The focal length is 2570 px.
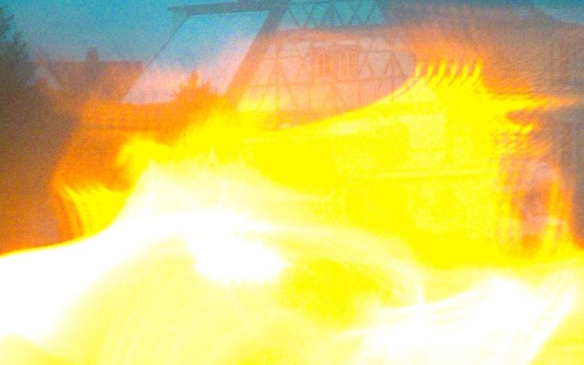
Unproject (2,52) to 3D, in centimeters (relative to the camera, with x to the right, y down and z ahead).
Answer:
(-407, -182, 3604)

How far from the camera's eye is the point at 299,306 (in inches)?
290

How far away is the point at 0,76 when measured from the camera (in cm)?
3572

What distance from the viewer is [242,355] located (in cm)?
723

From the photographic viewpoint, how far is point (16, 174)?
35.1 m

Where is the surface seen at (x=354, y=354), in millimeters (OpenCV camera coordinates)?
(179, 485, 7304)

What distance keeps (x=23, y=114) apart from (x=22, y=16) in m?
1.48

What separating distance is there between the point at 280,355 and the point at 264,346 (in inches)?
2.1

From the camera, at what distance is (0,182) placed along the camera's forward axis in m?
35.1

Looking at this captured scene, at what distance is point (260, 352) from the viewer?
7.26 meters

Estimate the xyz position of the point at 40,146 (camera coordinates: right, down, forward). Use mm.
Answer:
(-3530, -496, 35889)

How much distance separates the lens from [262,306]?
7.36 meters

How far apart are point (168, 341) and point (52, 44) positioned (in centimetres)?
2977

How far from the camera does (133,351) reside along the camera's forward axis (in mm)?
7329

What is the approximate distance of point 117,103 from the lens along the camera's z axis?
3994 centimetres
